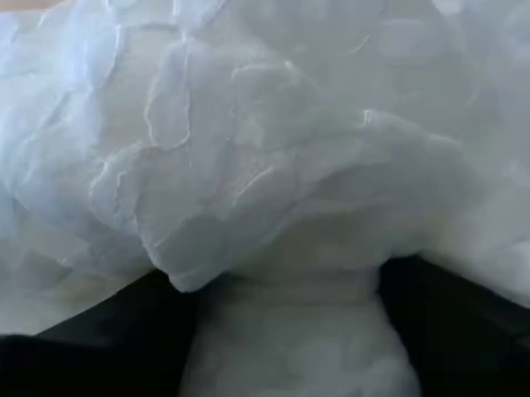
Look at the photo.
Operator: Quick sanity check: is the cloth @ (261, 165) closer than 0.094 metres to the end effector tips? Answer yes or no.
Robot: yes
